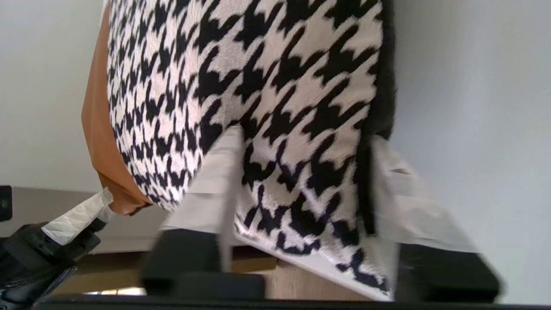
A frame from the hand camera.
is the spot at (74, 175) further away than 1.1 m from cam
Reply YES or NO.
Answer:
NO
I'd like the distance from the camera to the spot at (68, 175).
Answer:
0.450 m
what is distance between the spot at (14, 245) and the spot at (63, 252)
Answer:
0.041 m
Tell me how far into the scene the spot at (57, 170) sits, measured from the camera.
Answer:
0.440 m
distance camera the spot at (63, 252)
Answer:
0.298 m
what is distance of the spot at (14, 245) to the camera
Answer:
0.275 m
Please report the distance between the lens and the spot at (25, 236).
Answer:
0.282 m
